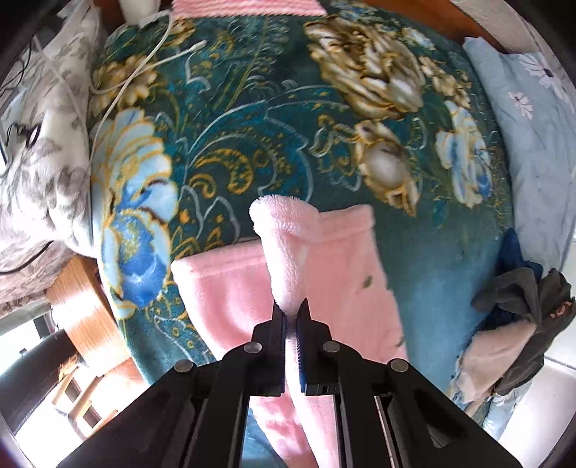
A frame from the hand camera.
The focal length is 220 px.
- If I'm looking through this camera, how far away is the dark green floral plush blanket at (251, 107)?
- 20.3 centimetres
- I want to know how far the point at (277, 141) is from the camera.
- 21.6 centimetres
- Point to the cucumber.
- I can't find the cucumber in this picture.
- Please verify whether the lens is less than 30 centimetres from the point at (211, 85).
- Yes
